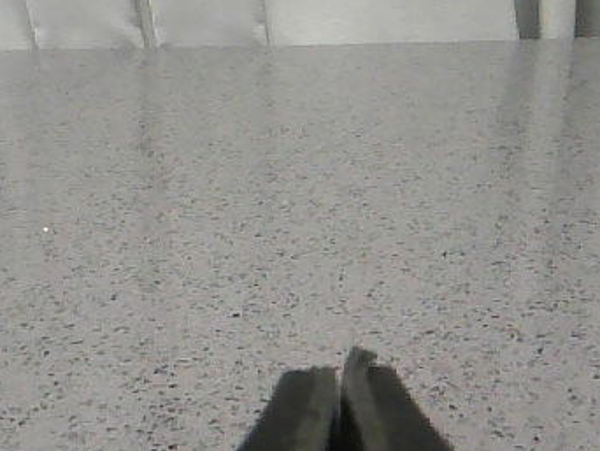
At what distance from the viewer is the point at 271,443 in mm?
96

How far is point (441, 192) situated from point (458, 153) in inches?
2.06

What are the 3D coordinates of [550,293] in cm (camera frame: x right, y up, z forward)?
(9.0, -2.5, 30.7)

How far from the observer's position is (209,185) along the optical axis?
418 millimetres

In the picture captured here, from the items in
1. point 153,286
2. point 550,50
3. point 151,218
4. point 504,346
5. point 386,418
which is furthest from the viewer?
point 550,50

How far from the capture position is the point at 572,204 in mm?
376

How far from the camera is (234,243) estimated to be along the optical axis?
35.8cm

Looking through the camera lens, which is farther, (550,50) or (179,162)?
(550,50)

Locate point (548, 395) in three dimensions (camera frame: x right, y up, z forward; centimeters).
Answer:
(7.4, -5.1, 25.3)

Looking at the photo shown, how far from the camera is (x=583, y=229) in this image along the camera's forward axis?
354 mm

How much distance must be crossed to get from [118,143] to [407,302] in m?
0.236

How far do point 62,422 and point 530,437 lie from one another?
13.4 cm

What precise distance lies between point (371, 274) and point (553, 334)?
2.92 inches

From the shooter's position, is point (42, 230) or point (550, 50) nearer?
point (42, 230)

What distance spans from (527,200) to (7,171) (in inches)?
10.26

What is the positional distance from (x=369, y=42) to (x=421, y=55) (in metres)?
0.062

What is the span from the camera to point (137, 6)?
0.675 meters

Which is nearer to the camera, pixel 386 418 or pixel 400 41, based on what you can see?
pixel 386 418

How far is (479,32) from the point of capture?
668mm

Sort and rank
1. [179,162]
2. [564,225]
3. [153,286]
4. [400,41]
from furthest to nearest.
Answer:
[400,41] → [179,162] → [564,225] → [153,286]

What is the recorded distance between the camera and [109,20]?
2.237 ft

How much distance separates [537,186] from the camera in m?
0.397

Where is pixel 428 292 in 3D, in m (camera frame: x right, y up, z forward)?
(0.047, -0.024, 0.312)
